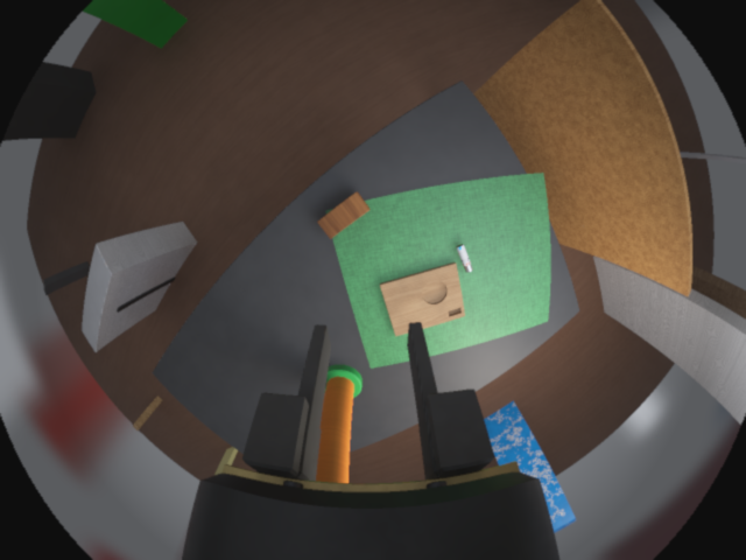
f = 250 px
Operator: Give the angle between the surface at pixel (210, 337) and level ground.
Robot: 0°
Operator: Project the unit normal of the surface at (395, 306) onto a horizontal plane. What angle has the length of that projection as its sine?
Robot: 0°
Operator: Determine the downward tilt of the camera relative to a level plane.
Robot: 72°
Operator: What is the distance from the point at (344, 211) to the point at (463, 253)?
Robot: 0.211 m
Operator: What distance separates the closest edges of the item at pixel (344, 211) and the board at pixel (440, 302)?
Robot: 0.114 m
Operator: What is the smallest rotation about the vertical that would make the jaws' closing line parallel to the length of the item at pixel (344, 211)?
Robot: 34°
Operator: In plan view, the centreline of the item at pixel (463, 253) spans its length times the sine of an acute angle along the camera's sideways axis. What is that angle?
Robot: 28°
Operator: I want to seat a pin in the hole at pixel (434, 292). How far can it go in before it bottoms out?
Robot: 0.006 m
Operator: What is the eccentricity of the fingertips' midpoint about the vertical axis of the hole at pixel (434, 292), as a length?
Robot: 0.146 m
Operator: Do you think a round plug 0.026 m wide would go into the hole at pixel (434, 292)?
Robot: Yes
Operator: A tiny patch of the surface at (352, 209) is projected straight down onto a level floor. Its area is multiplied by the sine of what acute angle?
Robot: 90°
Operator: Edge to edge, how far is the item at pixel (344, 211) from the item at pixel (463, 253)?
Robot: 0.161 m
